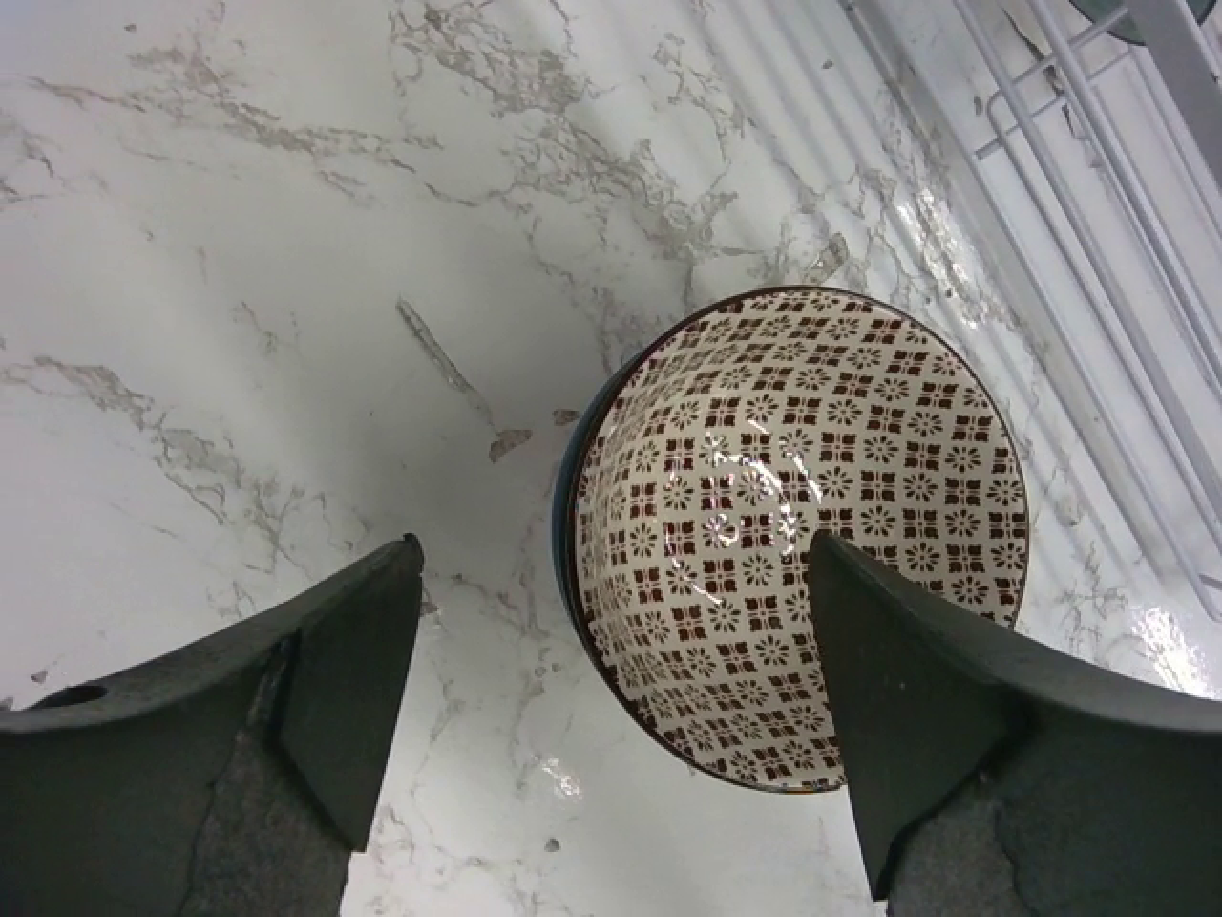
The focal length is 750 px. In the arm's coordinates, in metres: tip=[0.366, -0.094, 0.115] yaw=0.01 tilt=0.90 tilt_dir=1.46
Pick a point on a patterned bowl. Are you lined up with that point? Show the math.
Patterned bowl: at (795, 411)
Where the gripper would land if it went straight down: (575, 519)
Offset right in the picture ≈ 0.060 m
Offset up in the picture ≈ 0.033 m
Picture right, in the arm's axes = (cos(yaw), sin(yaw)) = (cos(0.01), sin(0.01)) = (1.000, 0.010)
Picture up, in the arm's axes = (-sin(yaw), cos(yaw)) = (-0.010, 1.000)
Move = offset right × picture right + offset up × picture up = 0.060 × (1.000, 0.010) + 0.033 × (-0.010, 1.000) = (0.060, 0.034) m
Goal = tip + move = (0.366, -0.094) + (0.060, 0.034) = (0.426, -0.060) m
Distance to move = √(0.060² + 0.034²) = 0.069 m
Lined up (within 0.02 m)? 0.069 ≥ 0.02, so no
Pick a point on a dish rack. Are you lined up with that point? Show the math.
Dish rack: at (1089, 134)
Where the gripper would land if it went straight down: (575, 519)
Offset right in the picture ≈ 0.196 m
Offset up in the picture ≈ 0.142 m
Picture right, in the arm's axes = (cos(yaw), sin(yaw)) = (cos(0.01), sin(0.01)) = (1.000, 0.010)
Picture up, in the arm's axes = (-sin(yaw), cos(yaw)) = (-0.010, 1.000)
Move = offset right × picture right + offset up × picture up = 0.196 × (1.000, 0.010) + 0.142 × (-0.010, 1.000) = (0.195, 0.144) m
Goal = tip + move = (0.366, -0.094) + (0.195, 0.144) = (0.561, 0.050) m
Distance to move = √(0.195² + 0.144²) = 0.242 m
Lined up (within 0.02 m)? 0.242 ≥ 0.02, so no
